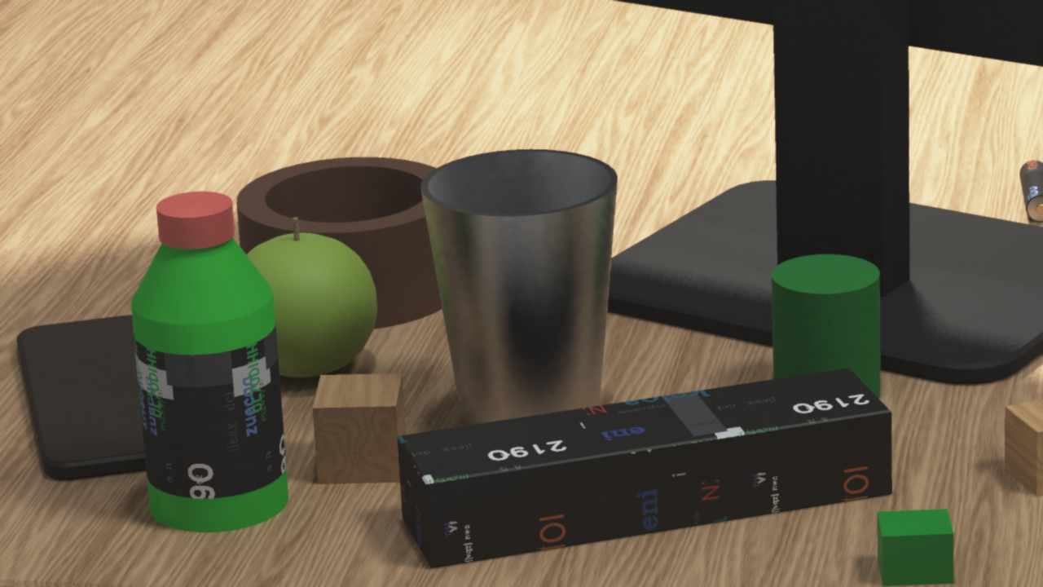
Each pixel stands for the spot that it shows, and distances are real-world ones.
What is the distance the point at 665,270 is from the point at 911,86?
31.7 cm

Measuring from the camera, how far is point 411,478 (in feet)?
4.45

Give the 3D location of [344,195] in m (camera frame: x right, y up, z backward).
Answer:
(-0.084, 0.047, -1.645)

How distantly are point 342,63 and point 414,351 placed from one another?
43.0 cm

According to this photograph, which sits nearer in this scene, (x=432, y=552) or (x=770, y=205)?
(x=432, y=552)

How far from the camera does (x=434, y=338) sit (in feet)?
5.12

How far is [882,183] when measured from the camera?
153.8cm

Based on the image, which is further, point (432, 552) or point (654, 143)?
point (654, 143)

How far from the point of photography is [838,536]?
4.445 feet

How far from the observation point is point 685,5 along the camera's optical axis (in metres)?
1.60

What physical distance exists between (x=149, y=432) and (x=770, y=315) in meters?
0.31

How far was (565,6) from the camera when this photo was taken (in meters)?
2.03

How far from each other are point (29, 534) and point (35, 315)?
0.786 feet

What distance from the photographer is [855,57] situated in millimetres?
1523

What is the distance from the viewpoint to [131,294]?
1629mm

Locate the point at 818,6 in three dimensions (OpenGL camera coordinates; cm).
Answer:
(13.1, 12.7, -152.6)

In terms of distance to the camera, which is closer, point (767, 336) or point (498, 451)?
point (498, 451)
